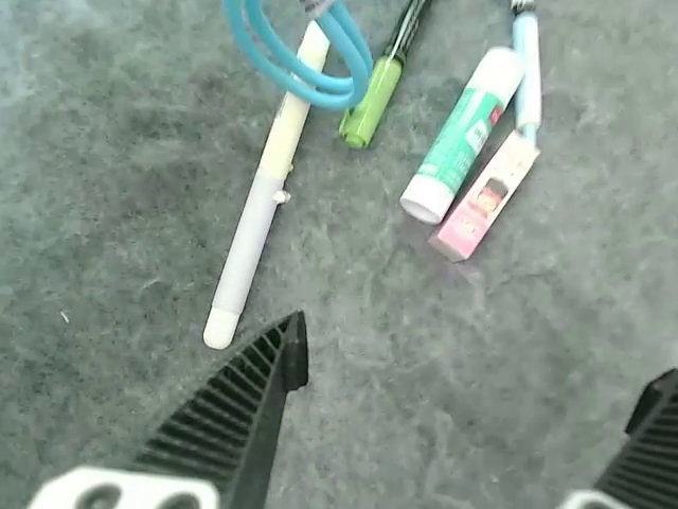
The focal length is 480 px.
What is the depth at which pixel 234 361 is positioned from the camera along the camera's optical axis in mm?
111

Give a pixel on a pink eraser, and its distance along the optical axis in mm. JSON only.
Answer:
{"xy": [486, 200], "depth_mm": 199}

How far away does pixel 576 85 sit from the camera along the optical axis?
8.89 inches

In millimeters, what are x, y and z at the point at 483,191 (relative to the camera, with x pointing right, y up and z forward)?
(56, 27, 199)

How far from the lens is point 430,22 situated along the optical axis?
0.221 metres

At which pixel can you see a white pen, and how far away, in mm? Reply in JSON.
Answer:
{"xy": [256, 217], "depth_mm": 193}

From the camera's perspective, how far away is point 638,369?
21.0 cm

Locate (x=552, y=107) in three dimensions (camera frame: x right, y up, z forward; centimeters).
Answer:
(9.5, 6.8, 22.2)

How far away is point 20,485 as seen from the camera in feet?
0.578

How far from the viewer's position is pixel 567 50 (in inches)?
8.96

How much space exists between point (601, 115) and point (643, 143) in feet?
0.080

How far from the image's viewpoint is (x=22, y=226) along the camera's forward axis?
18.6 cm

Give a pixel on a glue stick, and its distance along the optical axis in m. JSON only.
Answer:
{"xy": [466, 132], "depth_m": 0.200}

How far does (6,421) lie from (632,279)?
263 mm

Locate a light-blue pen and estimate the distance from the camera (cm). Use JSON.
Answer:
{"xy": [527, 64], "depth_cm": 21.7}

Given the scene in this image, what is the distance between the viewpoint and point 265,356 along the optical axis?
11.6 centimetres

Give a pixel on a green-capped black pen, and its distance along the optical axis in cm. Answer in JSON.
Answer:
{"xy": [373, 106], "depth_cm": 20.3}

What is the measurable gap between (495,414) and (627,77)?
17.1cm

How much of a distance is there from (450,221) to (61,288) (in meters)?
0.156
